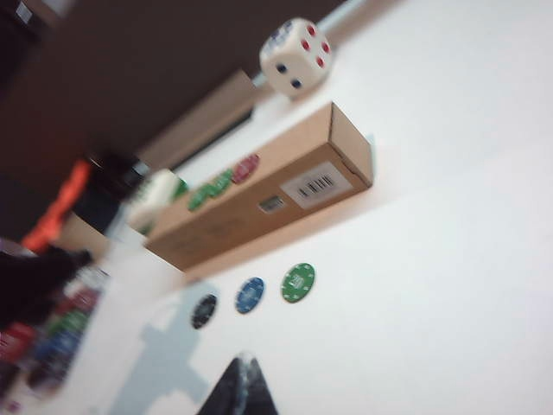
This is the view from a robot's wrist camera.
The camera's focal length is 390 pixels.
Is the large die seen at (296, 54) small enough across to fit a 7.4cm opening? Yes or no?

no

the blue chip seen at (251, 293) how wide
Reply in plain English.

Just about 3.9cm.

